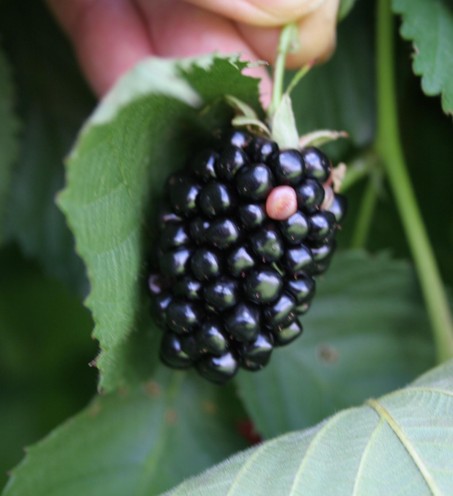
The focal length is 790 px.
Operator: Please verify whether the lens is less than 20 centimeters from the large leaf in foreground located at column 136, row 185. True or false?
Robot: True
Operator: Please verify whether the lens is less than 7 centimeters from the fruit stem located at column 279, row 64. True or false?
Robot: False
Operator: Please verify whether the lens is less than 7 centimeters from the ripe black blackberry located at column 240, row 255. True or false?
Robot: False
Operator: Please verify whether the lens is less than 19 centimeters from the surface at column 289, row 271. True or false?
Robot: True
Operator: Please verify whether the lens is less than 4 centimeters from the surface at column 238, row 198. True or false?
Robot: False
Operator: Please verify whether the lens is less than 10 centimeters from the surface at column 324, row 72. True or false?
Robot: False
